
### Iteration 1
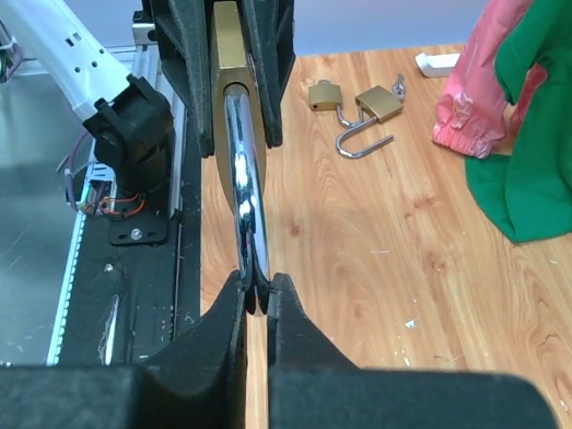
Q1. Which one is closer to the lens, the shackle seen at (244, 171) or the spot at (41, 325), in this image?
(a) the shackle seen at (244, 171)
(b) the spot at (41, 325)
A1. a

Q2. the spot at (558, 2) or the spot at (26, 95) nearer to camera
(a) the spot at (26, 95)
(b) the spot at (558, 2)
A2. b

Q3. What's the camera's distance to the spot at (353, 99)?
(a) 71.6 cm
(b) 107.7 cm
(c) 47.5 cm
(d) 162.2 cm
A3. a

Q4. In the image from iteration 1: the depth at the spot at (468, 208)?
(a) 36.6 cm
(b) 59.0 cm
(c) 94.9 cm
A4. b

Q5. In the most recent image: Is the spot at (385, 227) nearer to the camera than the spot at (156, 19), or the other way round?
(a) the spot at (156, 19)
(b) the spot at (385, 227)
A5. a


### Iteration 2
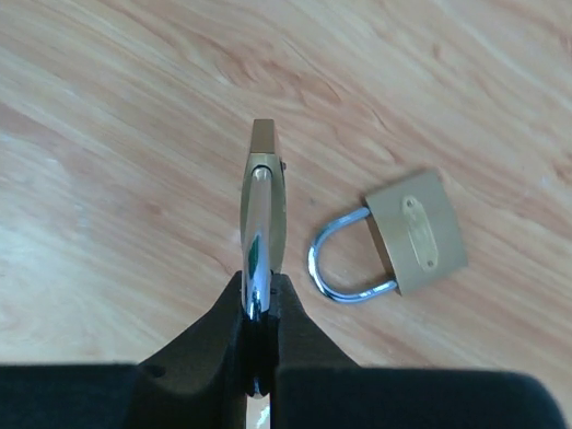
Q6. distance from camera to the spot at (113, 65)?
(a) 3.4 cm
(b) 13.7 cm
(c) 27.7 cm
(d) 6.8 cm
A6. c


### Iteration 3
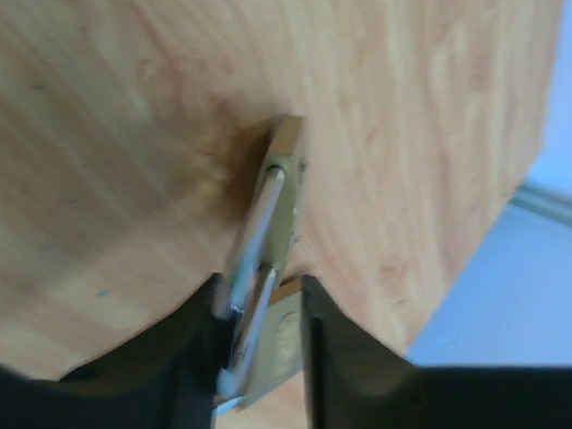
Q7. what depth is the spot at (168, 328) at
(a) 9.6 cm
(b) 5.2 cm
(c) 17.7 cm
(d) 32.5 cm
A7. a

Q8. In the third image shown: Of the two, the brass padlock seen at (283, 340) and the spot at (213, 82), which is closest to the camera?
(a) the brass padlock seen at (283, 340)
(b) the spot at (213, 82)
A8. b


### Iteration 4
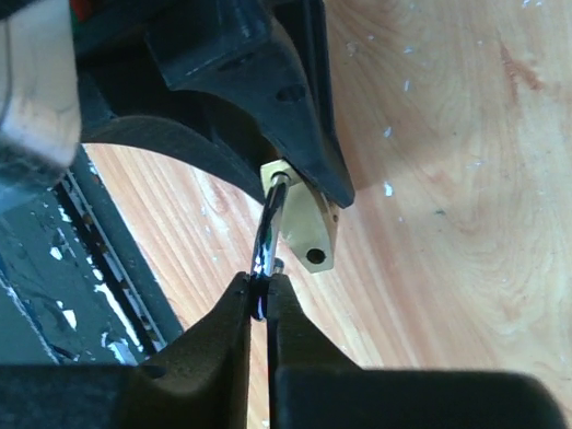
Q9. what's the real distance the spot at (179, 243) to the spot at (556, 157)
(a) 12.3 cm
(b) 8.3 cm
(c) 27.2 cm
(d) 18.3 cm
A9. d

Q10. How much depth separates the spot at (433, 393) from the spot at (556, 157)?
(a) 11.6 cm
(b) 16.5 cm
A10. b

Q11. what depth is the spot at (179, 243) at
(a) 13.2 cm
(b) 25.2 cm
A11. b

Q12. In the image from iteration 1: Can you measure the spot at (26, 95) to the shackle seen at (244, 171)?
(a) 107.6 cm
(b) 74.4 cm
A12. b

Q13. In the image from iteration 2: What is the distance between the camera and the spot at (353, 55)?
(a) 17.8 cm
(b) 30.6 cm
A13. b

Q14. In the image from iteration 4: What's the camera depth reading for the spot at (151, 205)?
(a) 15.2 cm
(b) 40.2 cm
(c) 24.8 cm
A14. c

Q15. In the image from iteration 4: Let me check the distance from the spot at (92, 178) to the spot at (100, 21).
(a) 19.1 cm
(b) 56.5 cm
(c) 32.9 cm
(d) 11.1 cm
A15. a

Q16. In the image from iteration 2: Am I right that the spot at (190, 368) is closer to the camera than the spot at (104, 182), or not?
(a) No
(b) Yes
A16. b

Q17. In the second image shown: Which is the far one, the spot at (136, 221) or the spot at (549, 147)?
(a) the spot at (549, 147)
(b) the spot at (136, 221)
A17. a

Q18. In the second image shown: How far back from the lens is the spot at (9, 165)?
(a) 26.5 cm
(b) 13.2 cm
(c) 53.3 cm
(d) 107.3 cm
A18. a

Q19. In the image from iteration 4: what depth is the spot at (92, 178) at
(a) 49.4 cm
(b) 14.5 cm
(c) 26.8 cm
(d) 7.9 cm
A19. c

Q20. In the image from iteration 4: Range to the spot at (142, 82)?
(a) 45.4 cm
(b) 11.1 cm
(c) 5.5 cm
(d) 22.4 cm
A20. b

